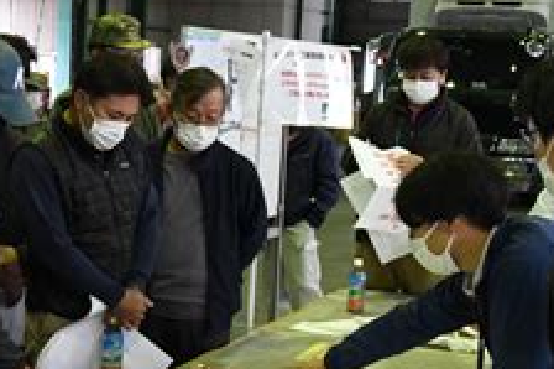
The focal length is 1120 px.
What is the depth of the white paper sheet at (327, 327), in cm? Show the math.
Edges: (290, 327), (370, 321)
Actual span ≈ 25.8 cm
Apparent span = √((370 - 290)² + (327 - 321)²) = 80 px
Depth = focal length · actual span / apparent span = 1120 · 25.8 / 80 = 361.2 cm
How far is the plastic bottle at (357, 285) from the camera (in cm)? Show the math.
Edges: (358, 256), (354, 314)
Actual span ≈ 20.1 cm
Apparent span = √((358 - 354)² + (314 - 256)²) = 58 px
Depth = focal length · actual span / apparent span = 1120 · 20.1 / 58 = 388.1 cm
